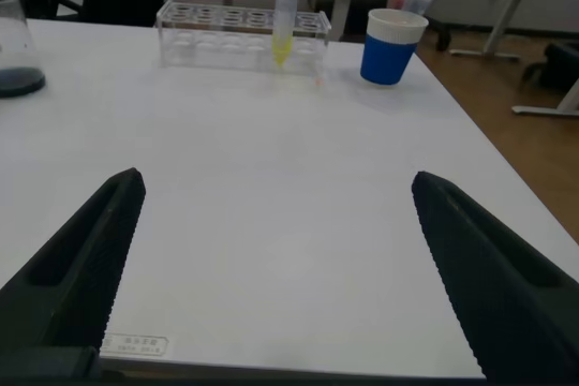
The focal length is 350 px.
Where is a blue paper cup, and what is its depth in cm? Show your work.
Pixel: (397, 26)
Opposite edges: (365, 43), (414, 50)
Size in the image = √((414 − 365)² + (50 − 43)²) = 49 px
Physical size ≈ 6.5 cm
Depth = focal length × physical size / size in the image = 350 × 6.5 / 49 = 46.4 cm
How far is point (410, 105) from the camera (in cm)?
46.9
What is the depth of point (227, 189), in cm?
32.9
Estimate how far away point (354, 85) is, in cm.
50.4
